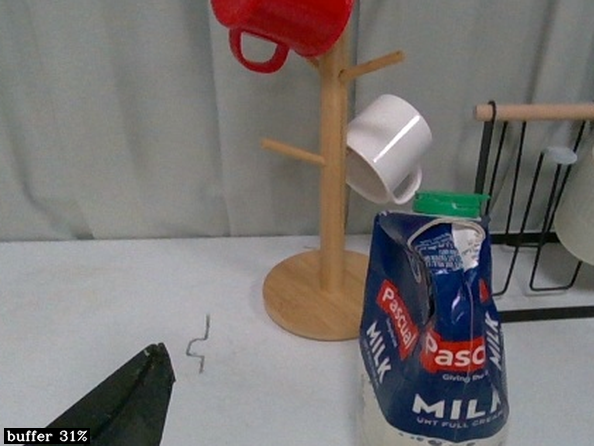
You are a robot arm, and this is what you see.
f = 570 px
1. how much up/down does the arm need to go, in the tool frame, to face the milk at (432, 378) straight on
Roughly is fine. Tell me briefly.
It's 4in down.
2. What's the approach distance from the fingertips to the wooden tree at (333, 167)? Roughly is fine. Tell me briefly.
About 13in along the axis.
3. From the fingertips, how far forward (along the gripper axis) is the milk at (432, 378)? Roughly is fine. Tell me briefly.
Roughly 4in.
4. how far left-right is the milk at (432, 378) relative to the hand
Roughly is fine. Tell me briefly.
1in to the right, roughly.
